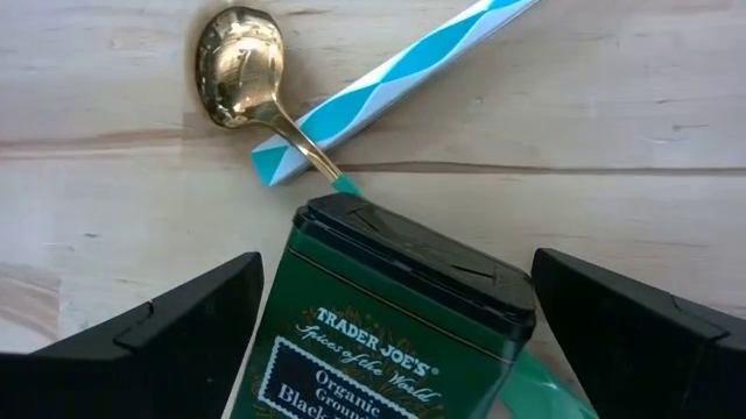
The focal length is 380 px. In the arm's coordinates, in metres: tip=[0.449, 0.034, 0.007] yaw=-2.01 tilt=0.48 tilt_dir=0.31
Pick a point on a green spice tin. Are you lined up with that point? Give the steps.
Green spice tin: pixel (391, 320)
Where the gripper would land: (407, 272)
Error right in the picture ≈ 0.003 m
Error up in the picture ≈ -0.005 m
Picture right, in the arm's axes = (cos(yaw), sin(yaw)) = (cos(-2.01), sin(-2.01)) = (-0.425, -0.905)
Picture up, in the arm's axes = (-sin(yaw), cos(yaw)) = (0.905, -0.425)
Move = error right × picture right + error up × picture up = 0.003 × (-0.425, -0.905) + (-0.005) × (0.905, -0.425) = (-0.006, -0.001) m
Goal = tip + move = (0.449, 0.034) + (-0.006, -0.001) = (0.443, 0.033) m
Length of the move = √((-0.006)² + (-0.001)²) = 0.006 m
Lined up (within 0.02 m)? 0.006 < 0.02, so yes
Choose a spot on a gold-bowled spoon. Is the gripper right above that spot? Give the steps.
Gold-bowled spoon: pixel (239, 64)
Where the gripper would land: (407, 272)
Error right in the picture ≈ -0.057 m
Error up in the picture ≈ 0.066 m
Picture right, in the arm's axes = (cos(yaw), sin(yaw)) = (cos(-2.01), sin(-2.01)) = (-0.425, -0.905)
Picture up, in the arm's axes = (-sin(yaw), cos(yaw)) = (0.905, -0.425)
Move = error right × picture right + error up × picture up = -0.057 × (-0.425, -0.905) + 0.066 × (0.905, -0.425) = (0.084, 0.024) m
Goal = tip + move = (0.449, 0.034) + (0.084, 0.024) = (0.533, 0.058) m
Length of the move = √(0.084² + 0.024²) = 0.087 m
Lined up (within 0.02 m)? 0.087 ≥ 0.02, so no
